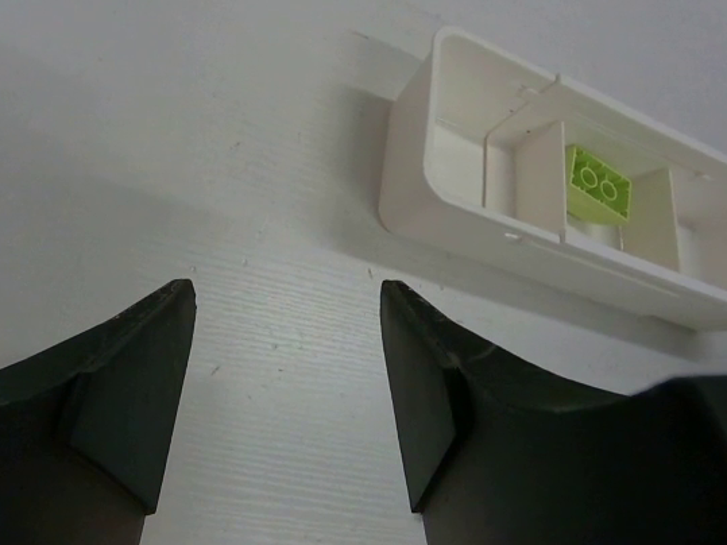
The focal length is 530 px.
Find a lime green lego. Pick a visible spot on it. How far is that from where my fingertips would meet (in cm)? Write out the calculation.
Where the fingertips would meet: pixel (294, 291), depth ≈ 14.9 cm
Lime green lego: pixel (598, 189), depth ≈ 32.0 cm
Ahead = object depth - fingertip depth = 32.0 - 14.9 = 17.1 cm
Right of the fingertips ≈ 17.9 cm
Down from the fingertips ≈ -4.4 cm
Distance = √(ahead² + right² + down²) = √(17.1² + 17.9² + (-4.4)²) = 25.1 cm
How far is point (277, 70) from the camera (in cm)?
28.7
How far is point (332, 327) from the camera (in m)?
0.253
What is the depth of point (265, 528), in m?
0.214
